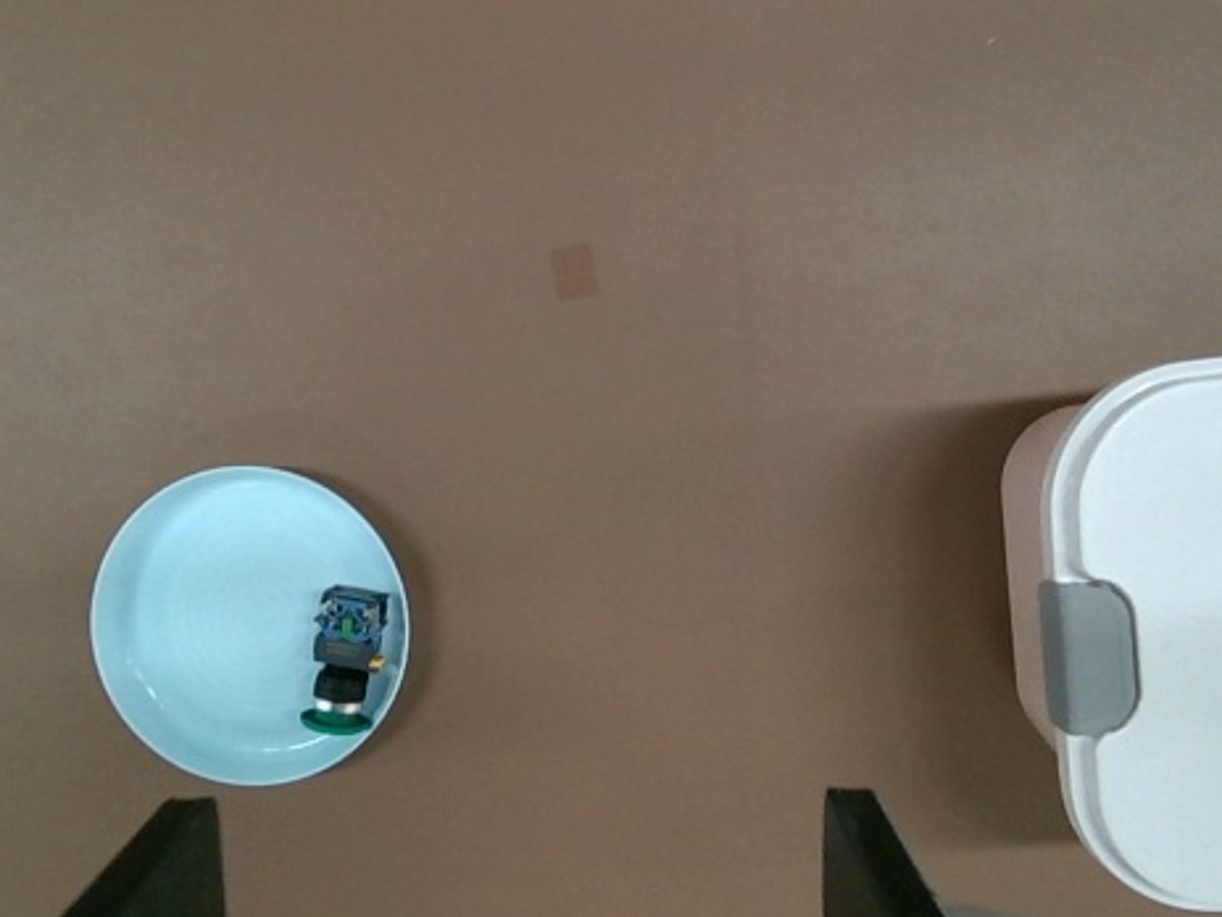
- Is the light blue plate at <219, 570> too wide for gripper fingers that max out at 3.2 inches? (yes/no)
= yes
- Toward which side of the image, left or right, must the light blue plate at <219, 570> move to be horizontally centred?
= right
